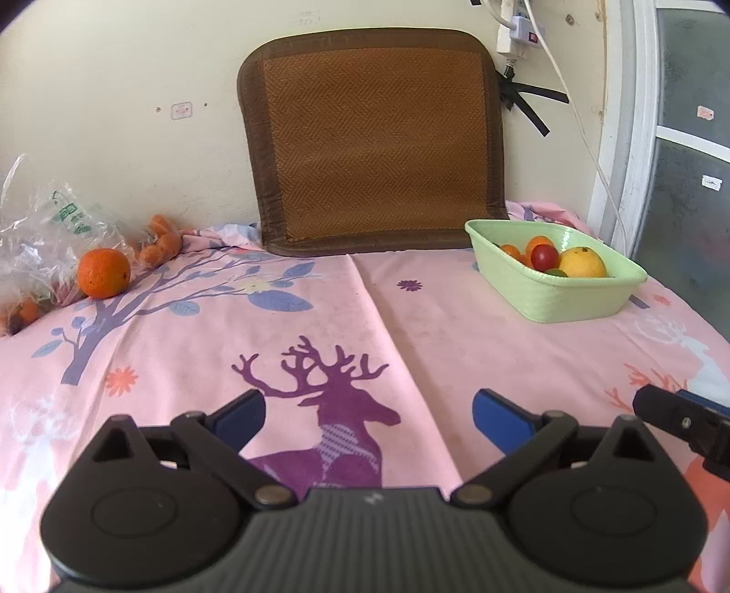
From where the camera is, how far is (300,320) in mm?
284

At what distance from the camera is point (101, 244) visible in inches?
12.69

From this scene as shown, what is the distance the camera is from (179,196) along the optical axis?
436 mm

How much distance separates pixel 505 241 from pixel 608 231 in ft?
1.225

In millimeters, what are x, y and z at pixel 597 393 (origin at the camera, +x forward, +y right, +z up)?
(207, 165, -58)

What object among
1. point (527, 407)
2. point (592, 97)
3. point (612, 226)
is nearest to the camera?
point (527, 407)

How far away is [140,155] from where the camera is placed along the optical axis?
38.2 cm

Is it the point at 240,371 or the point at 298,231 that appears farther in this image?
the point at 298,231

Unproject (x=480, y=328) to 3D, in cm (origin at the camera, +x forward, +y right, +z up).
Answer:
(27.6, 8.9, -1.2)

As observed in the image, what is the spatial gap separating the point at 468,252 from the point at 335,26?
0.379m

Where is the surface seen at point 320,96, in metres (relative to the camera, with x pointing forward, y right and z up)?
(0.395, -0.073, 0.299)

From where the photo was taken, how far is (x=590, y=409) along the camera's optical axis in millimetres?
195

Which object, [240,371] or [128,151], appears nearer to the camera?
[240,371]

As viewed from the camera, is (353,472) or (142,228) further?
(142,228)

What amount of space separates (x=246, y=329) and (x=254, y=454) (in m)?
0.129

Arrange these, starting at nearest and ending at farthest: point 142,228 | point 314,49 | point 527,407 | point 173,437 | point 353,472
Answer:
point 173,437, point 353,472, point 527,407, point 314,49, point 142,228

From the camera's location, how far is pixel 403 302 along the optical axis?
1.020 feet

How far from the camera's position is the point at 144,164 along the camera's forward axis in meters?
0.392

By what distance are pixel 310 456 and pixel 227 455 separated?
4.26 inches

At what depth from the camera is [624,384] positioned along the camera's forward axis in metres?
0.211

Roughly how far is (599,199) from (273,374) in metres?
0.681

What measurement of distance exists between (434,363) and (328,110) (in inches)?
14.81

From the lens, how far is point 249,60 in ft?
1.140
